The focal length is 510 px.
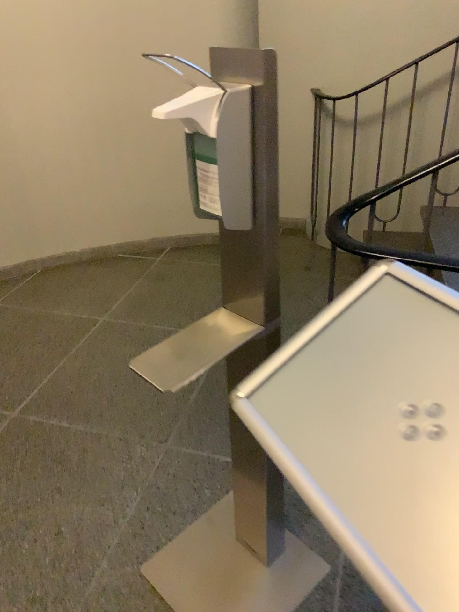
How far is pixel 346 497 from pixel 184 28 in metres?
2.84

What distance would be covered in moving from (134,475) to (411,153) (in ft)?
8.11

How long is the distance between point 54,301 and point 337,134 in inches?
78.1

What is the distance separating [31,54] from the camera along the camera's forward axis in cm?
266

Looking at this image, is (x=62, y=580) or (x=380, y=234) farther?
(x=380, y=234)

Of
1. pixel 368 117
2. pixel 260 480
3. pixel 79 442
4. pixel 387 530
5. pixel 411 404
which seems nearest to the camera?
pixel 387 530

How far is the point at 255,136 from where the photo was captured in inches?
34.0

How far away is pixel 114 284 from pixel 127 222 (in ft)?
1.68

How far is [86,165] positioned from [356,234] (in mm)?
1723

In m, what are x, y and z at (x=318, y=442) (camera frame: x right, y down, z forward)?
(0.11, 0.18, 0.63)

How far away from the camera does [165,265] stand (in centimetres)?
317

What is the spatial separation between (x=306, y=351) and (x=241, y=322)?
14.1 inches

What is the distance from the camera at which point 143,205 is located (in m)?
3.25

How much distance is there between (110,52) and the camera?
277cm

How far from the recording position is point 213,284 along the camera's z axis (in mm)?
2955

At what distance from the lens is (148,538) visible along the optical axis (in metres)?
1.57

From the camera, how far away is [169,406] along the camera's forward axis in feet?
6.77

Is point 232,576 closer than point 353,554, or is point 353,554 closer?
point 353,554

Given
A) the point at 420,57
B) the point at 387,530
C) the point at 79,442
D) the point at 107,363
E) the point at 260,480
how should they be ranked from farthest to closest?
1. the point at 420,57
2. the point at 107,363
3. the point at 79,442
4. the point at 260,480
5. the point at 387,530

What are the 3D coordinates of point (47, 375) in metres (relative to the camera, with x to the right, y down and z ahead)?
(-0.81, 0.34, 2.28)

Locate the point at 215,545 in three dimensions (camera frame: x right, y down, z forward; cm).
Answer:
(-4, 74, 153)

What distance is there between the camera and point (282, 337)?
5.90ft
